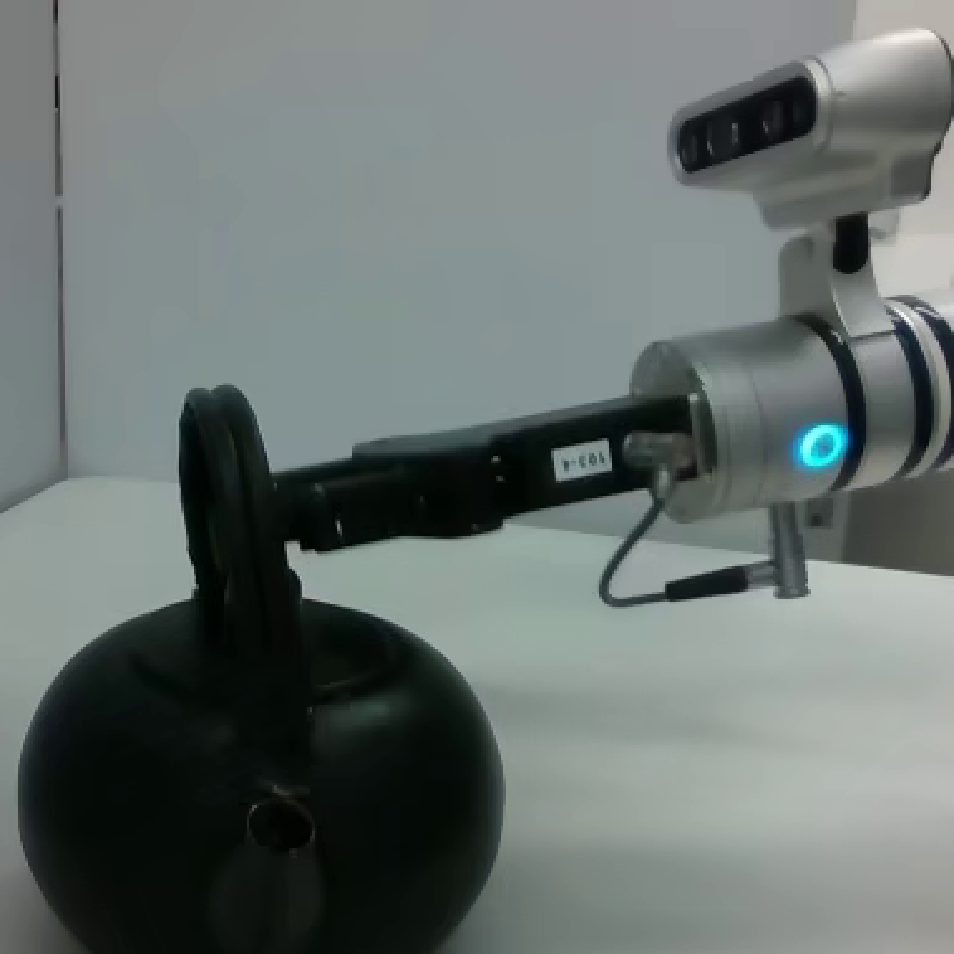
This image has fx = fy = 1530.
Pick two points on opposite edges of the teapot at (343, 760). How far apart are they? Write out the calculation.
Actual size: about 11.9 cm
Endpoints: (97, 642), (496, 834)
Size in pixels = sqrt((496 - 97)^2 + (834 - 642)^2) = 443 px
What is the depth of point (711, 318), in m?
0.775
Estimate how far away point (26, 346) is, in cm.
84.2
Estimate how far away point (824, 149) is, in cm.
42.1
